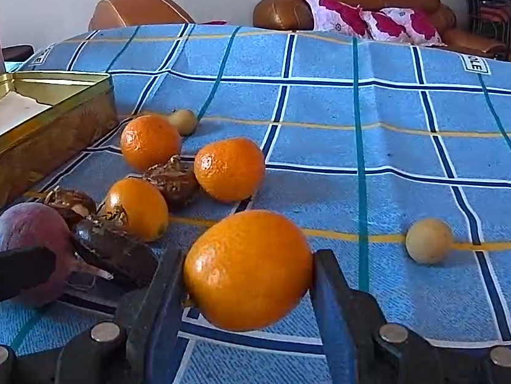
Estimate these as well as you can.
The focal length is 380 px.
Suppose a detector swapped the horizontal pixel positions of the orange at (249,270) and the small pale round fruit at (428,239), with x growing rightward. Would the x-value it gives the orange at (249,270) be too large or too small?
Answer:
too large
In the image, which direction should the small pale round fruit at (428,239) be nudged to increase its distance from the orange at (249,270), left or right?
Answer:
right
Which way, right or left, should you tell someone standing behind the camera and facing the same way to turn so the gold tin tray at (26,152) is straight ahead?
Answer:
left
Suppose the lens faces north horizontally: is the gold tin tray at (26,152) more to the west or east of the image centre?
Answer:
west
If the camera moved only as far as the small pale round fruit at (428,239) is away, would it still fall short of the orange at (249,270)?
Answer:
no
